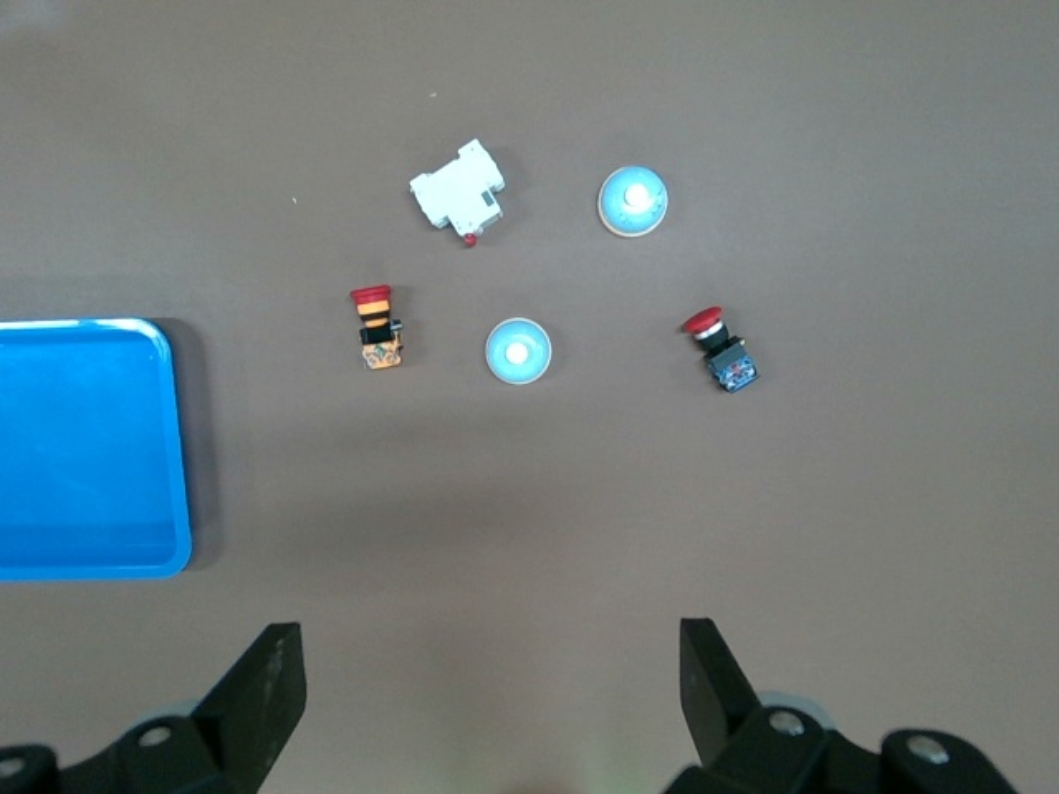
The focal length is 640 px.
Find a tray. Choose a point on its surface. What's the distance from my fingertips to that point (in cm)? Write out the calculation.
Where the fingertips would meet: pixel (490, 632), depth ≈ 16.4 cm
Tray: pixel (93, 500), depth ≈ 66.5 cm
Forward = object depth - fingertip depth = 66.5 - 16.4 = 50.1 cm
Right of the fingertips ≈ -45.0 cm
Down from the fingertips ≈ 4.6 cm
Total distance = √(forward² + right² + down²) = √(50.1² + (-45.0)² + 4.6²) = 67.5 cm
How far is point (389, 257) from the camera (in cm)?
62.4
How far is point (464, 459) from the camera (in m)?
0.648
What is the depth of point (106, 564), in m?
0.653
